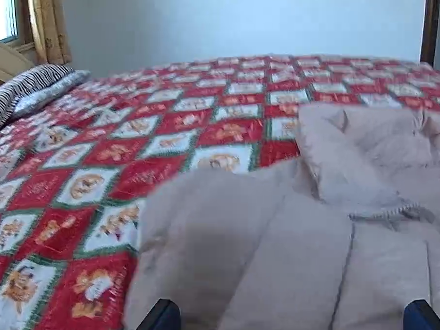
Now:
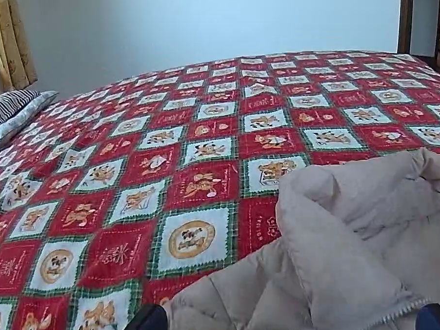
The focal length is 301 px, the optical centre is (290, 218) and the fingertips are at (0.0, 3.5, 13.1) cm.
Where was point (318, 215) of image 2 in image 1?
[330, 129]
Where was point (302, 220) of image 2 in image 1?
[316, 131]
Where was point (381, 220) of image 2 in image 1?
[385, 158]
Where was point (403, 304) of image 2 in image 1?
[398, 206]
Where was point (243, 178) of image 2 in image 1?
[267, 129]
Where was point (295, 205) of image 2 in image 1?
[311, 122]
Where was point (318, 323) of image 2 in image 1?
[324, 197]
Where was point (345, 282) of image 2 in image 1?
[349, 172]
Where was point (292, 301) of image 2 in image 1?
[303, 193]
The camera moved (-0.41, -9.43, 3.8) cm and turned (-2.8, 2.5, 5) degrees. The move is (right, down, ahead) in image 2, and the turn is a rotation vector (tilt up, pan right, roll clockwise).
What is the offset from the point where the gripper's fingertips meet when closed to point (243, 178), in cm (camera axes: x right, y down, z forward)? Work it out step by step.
Match in image 1: (267, 129)
Lens distortion: small
With the camera's turn undone = (267, 129) rotated by (2.8, -2.5, -5) degrees = (245, 115)
Shift in y = 115 − 178 = -63 px
Pixels from centre = 115 − 218 = -103 px
Depth = (focal length × move down − pixels from centre × move ahead) ÷ shift = (301 × (-9.43) − (-103) × 3.8) ÷ (-63) = (-2838.43 − (-391.4)) ÷ (-63) = -2447.03 ÷ (-63) = 38.8 cm
Right of the camera ≈ -6.2 cm
Down from the camera ≈ -5.3 cm
Offset = (right, down, depth) − fingertips = (-6.2, -5.3, 38.8) − (0.0, 3.5, 13.1) = (-6.2, -8.8, 25.7) cm
Between the fingers? no
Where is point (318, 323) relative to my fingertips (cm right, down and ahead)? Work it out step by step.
Match in image 1: (324, 197)
Lens distortion: small
With the camera's turn undone = (324, 197) rotated by (2.8, -2.5, -5) degrees = (308, 180)
Shift in y = 180 − 323 = -143 px
Pixels from centre = 180 − 218 = -38 px
Depth = (focal length × move down − pixels from centre × move ahead) ÷ shift = (301 × (-9.43) − (-38) × 3.8) ÷ (-143) = (-2838.43 − (-144.4)) ÷ (-143) = -2694.03 ÷ (-143) = 18.8 cm
Right of the camera ≈ 1.8 cm
Down from the camera ≈ 6.9 cm
Offset = (right, down, depth) − fingertips = (1.8, 6.9, 18.8) − (0.0, 3.5, 13.1) = (1.8, 3.4, 5.7) cm
Between the fingers? no
